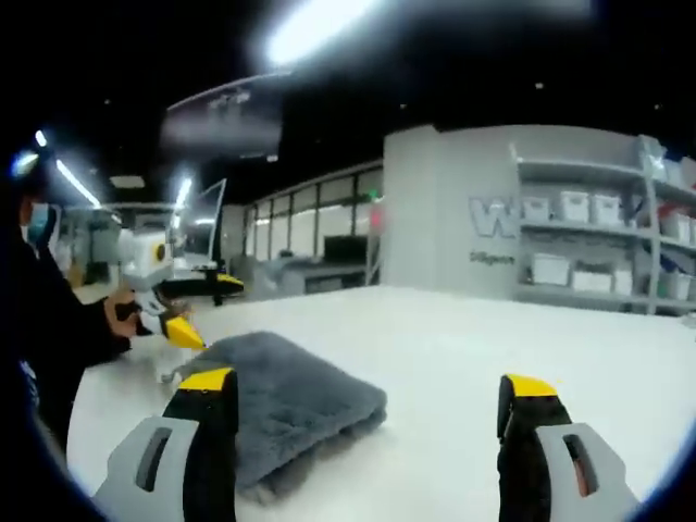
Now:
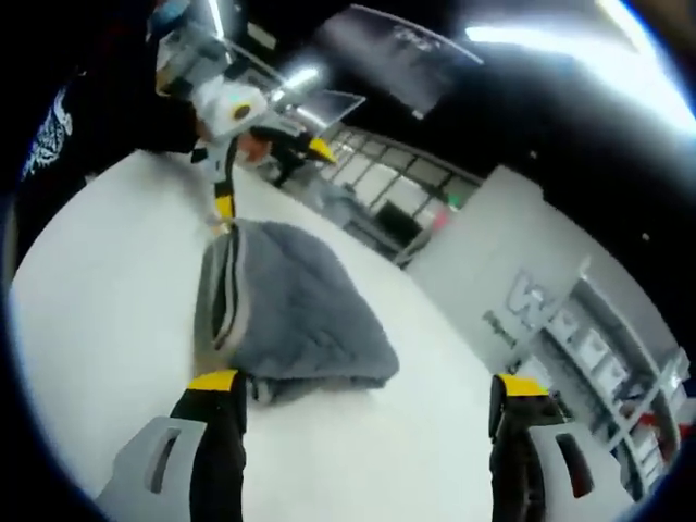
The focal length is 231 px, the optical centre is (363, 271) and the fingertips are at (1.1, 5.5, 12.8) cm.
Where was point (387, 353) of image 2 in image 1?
[365, 391]
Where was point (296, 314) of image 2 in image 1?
[258, 414]
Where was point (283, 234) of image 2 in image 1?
[222, 350]
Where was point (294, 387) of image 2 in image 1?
[290, 471]
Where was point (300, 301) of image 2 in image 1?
[256, 401]
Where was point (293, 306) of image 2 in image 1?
[252, 409]
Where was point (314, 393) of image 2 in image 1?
[316, 466]
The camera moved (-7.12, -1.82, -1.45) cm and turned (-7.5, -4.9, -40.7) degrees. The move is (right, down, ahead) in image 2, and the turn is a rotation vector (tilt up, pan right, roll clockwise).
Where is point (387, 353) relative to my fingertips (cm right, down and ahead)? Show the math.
Match in image 1: (365, 391)
Lens distortion: too large to triangulate
Depth ≈ 20.0 cm
Right of the camera ≈ 2.2 cm
Down from the camera ≈ 7.5 cm
From the fingertips = (right, down, depth) - fingertips = (2.2, 7.5, 20.0) - (1.1, 5.5, 12.8) = (1.1, 2.0, 7.2) cm
If I closed now, would that point be between the fingertips? no
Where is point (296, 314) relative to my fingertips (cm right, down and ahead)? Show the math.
Match in image 1: (258, 414)
Lens distortion: too large to triangulate
Depth ≈ 15.7 cm
Right of the camera ≈ -4.7 cm
Down from the camera ≈ 3.1 cm
From the fingertips = (right, down, depth) - fingertips = (-4.7, 3.1, 15.7) - (1.1, 5.5, 12.8) = (-5.8, -2.4, 2.9) cm
If I closed now, would that point be between the fingertips? no
